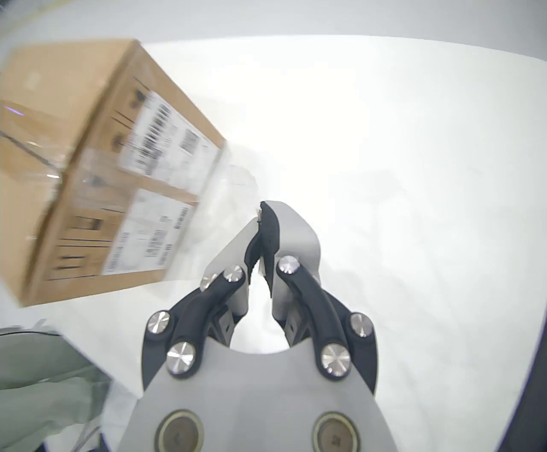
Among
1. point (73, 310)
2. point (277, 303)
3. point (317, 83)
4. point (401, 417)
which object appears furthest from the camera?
point (73, 310)

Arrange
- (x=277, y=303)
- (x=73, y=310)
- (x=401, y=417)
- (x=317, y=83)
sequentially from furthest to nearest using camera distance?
1. (x=73, y=310)
2. (x=317, y=83)
3. (x=401, y=417)
4. (x=277, y=303)

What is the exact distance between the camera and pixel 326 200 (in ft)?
0.81

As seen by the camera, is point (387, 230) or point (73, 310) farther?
point (73, 310)

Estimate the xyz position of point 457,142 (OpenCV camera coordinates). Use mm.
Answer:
(216, -84, 211)

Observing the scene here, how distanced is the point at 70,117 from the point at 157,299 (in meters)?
0.25

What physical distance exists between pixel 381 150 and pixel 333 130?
0.208 ft

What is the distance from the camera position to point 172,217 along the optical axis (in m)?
0.26

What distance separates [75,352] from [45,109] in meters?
0.88

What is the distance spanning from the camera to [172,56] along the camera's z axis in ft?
1.18

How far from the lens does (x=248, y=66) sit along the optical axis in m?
0.31

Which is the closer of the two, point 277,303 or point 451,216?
point 277,303

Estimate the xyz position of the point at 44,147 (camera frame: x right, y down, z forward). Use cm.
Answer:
(-18.2, -5.7, 15.5)

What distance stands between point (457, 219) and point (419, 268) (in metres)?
0.07

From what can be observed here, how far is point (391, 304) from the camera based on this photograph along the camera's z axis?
21.5 cm

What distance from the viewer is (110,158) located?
0.17m

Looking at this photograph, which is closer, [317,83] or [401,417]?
[401,417]

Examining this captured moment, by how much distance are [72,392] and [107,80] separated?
0.90 metres

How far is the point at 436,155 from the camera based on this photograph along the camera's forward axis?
0.22 meters

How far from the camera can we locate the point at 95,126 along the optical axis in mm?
154

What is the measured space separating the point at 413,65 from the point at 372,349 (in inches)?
12.76

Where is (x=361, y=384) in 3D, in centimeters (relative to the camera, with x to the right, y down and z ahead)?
(2.7, 4.7, 5.3)

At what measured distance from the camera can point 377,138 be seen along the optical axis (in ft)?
0.78
